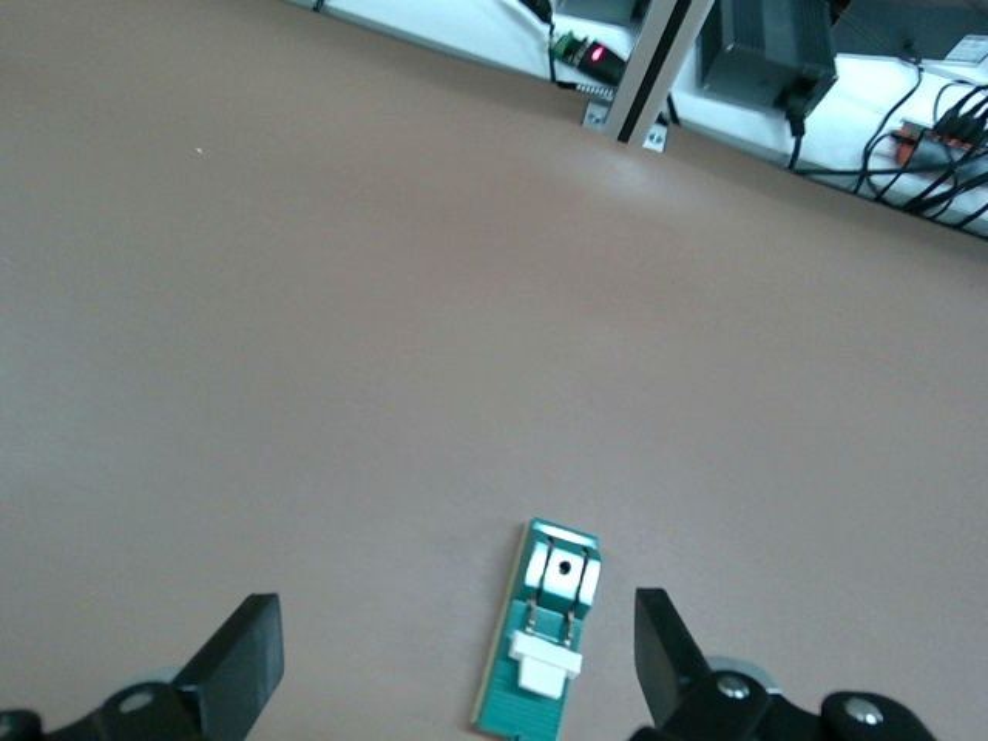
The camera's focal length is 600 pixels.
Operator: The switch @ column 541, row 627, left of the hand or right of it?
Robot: right
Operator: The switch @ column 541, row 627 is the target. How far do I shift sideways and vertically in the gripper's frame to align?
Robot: 0.034 m to the right, 0.092 m down
